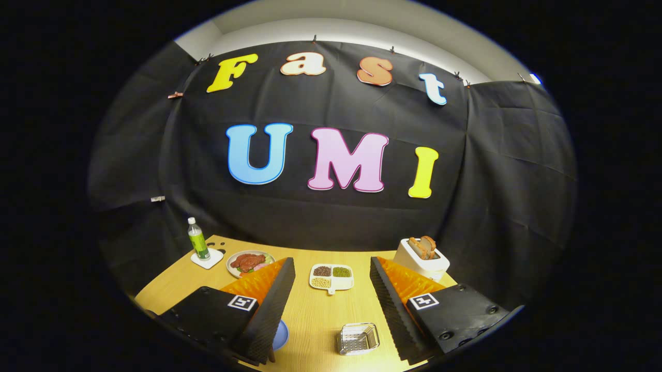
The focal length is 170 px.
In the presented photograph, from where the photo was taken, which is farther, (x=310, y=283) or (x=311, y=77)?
(x=311, y=77)

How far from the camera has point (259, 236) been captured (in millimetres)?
825

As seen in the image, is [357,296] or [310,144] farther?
[310,144]

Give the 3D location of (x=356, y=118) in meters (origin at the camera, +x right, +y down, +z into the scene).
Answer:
(0.100, -0.407, 0.733)

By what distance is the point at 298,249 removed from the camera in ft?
2.788

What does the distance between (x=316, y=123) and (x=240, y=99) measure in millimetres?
460

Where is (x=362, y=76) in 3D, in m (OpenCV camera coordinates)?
(0.143, -0.703, 0.677)

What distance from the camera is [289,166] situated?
0.761 metres

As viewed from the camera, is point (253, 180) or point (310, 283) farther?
point (253, 180)

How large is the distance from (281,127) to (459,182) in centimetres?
108.1

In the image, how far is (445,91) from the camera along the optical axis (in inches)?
27.96

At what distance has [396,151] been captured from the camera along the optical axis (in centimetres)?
78.1

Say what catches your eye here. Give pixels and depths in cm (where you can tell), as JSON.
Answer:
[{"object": "green bottle", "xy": [197, 241], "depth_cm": 49.2}, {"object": "white divided dish", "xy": [331, 278], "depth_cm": 54.6}, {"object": "wooden table", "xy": [315, 320]}, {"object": "blue plate", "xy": [281, 335]}, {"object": "white toaster", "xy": [419, 263], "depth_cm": 42.4}, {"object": "white coaster", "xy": [207, 258], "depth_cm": 52.1}]

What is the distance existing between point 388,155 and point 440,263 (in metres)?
0.599

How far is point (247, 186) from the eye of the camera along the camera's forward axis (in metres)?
0.766

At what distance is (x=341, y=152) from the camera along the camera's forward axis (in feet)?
2.508

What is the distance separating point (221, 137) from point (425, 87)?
1.196 metres

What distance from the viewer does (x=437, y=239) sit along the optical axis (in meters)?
0.965
